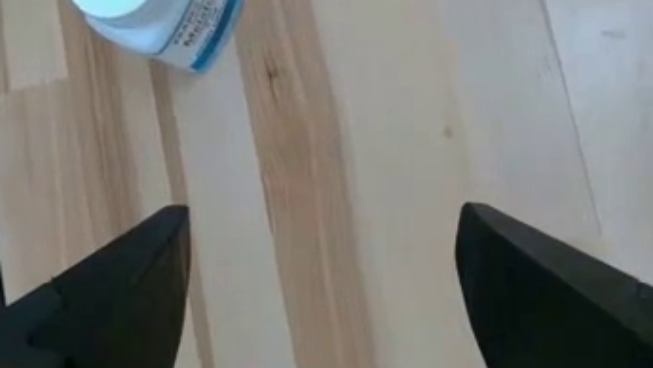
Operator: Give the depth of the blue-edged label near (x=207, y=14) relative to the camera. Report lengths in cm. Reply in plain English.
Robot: Along the camera's viewing axis, the blue-edged label near (x=207, y=14) is 24 cm out.
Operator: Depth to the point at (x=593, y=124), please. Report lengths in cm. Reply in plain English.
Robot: The z-distance from the camera to the point at (x=593, y=124) is 26 cm.
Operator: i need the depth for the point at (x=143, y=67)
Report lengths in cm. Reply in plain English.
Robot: Along the camera's viewing axis, the point at (x=143, y=67) is 29 cm out.
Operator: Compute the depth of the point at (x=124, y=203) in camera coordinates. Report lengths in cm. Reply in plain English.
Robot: Looking through the camera, the point at (x=124, y=203) is about 29 cm away.
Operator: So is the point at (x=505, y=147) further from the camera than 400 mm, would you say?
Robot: no
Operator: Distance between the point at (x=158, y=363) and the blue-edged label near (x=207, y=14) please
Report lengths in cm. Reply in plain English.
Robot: The distance separating the point at (x=158, y=363) and the blue-edged label near (x=207, y=14) is roughly 18 cm.
